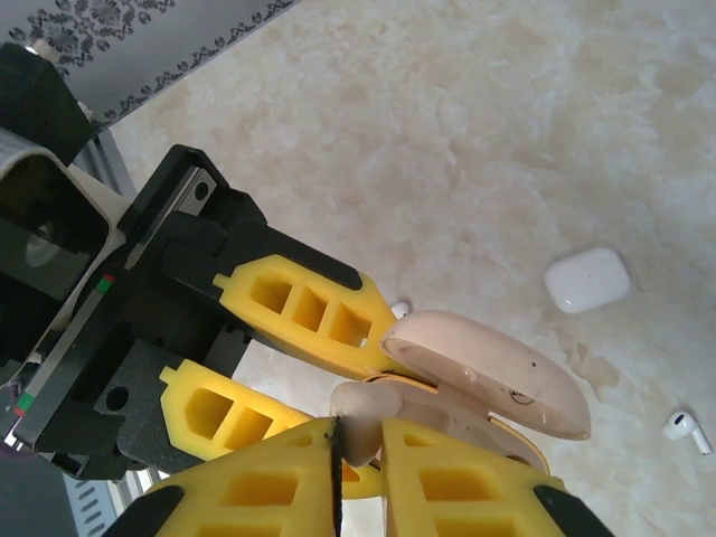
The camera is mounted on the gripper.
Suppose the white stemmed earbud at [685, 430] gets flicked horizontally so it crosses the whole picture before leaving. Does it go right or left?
left
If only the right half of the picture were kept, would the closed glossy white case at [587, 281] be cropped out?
no
